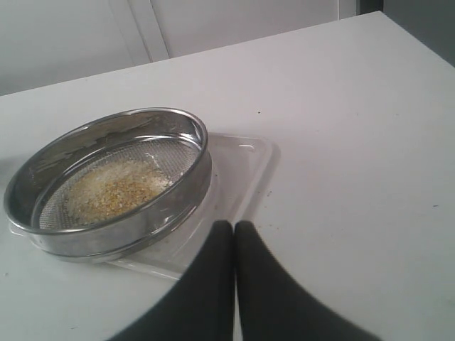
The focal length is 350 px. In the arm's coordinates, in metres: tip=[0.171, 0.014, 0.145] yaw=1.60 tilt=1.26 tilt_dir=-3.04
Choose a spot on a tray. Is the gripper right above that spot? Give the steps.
Tray: pixel (246, 159)
Spot straight below the gripper: below the picture
Gap right in the picture ~ -0.007 m
Gap up in the picture ~ 0.248 m
Picture right, in the arm's axes = (cos(yaw), sin(yaw)) = (cos(1.60), sin(1.60)) = (-0.029, 1.000)
Picture up, in the arm's axes = (-sin(yaw), cos(yaw)) = (-1.000, -0.029)
Move = gap right * picture right + gap up * picture up = -0.007 * (-0.029, 1.000) + 0.248 * (-1.000, -0.029) = (-0.248, -0.014) m
Goal = tip + move = (0.171, 0.014) + (-0.248, -0.014) = (-0.077, 0.000) m
Length of the move = sqrt((-0.248)**2 + (-0.014)**2) = 0.248 m
Lined up (within 0.02 m)? 0.248 >= 0.02, so no
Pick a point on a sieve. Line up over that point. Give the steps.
Sieve: pixel (193, 178)
Spot straight below the gripper: below the picture
Gap right in the picture ~ -0.058 m
Gap up in the picture ~ 0.182 m
Picture right, in the arm's axes = (cos(yaw), sin(yaw)) = (cos(1.60), sin(1.60)) = (-0.029, 1.000)
Picture up, in the arm's axes = (-sin(yaw), cos(yaw)) = (-1.000, -0.029)
Move = gap right * picture right + gap up * picture up = -0.058 * (-0.029, 1.000) + 0.182 * (-1.000, -0.029) = (-0.180, -0.063) m
Goal = tip + move = (0.171, 0.014) + (-0.180, -0.063) = (-0.009, -0.049) m
Length of the move = sqrt((-0.180)**2 + (-0.063)**2) = 0.191 m
Lined up before moving (within 0.02 m)? 0.191 >= 0.02, so no
